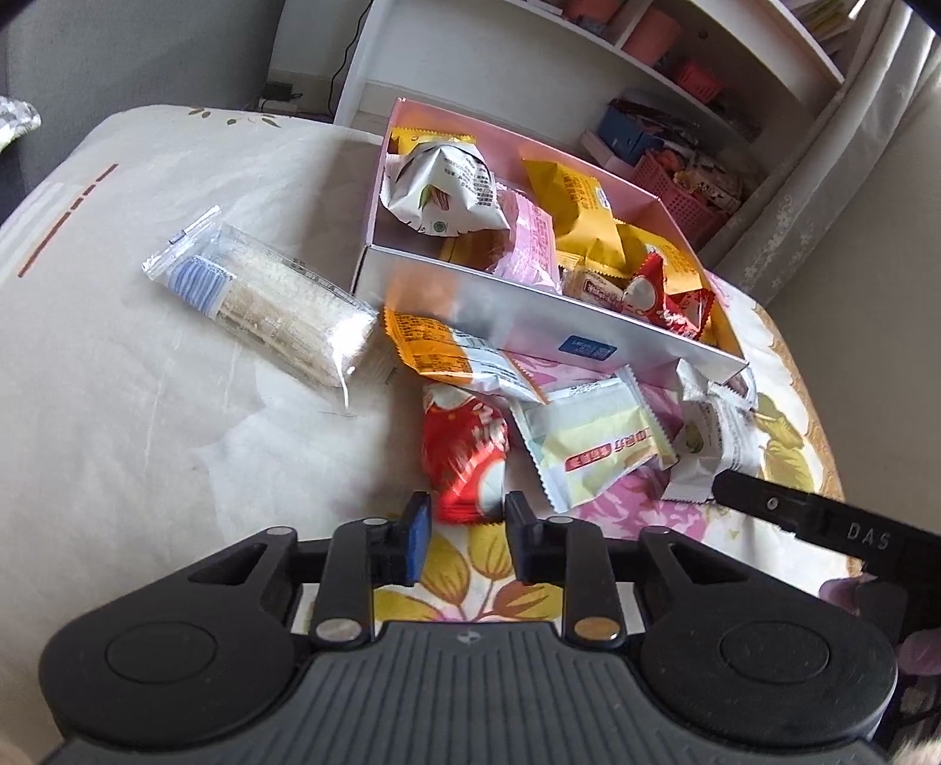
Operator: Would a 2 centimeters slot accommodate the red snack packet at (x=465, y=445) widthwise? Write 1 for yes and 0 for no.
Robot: 0
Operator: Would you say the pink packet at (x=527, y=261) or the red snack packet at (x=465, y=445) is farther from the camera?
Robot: the pink packet
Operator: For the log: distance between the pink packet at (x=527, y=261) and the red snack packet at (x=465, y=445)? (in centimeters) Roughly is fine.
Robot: 12 centimeters
